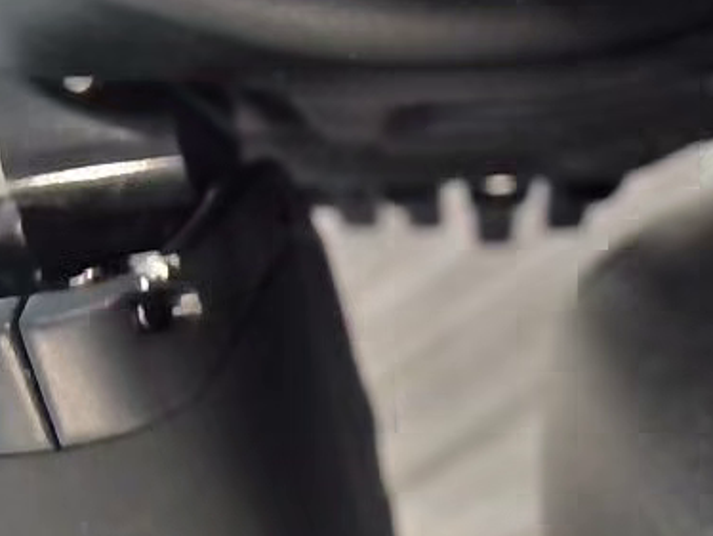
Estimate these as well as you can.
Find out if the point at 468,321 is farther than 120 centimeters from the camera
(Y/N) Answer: N
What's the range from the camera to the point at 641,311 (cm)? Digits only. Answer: 9.2
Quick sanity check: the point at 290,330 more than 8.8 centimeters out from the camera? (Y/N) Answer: N
